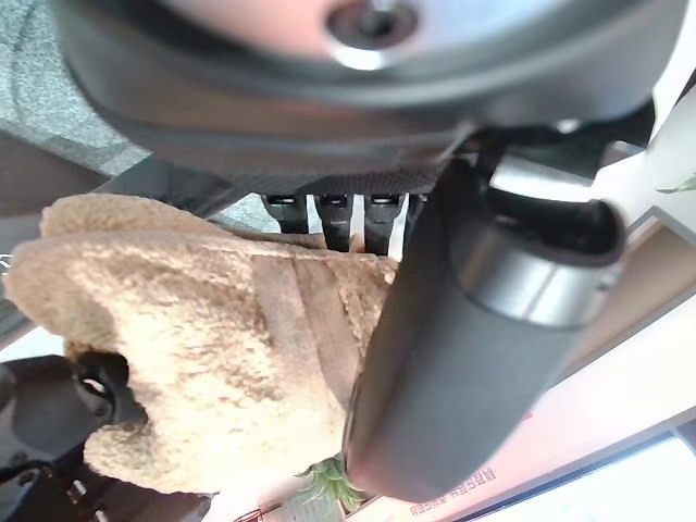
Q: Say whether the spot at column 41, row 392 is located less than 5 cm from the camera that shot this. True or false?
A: False
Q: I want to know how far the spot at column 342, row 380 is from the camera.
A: 12.6 cm
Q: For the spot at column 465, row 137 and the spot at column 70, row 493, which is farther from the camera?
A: The spot at column 70, row 493
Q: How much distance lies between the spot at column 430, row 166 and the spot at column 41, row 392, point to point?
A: 13.7 cm
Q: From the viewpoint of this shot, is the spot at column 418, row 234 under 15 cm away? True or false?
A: True
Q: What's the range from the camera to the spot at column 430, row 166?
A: 6.3 cm
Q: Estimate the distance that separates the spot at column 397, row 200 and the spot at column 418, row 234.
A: 7.1 cm
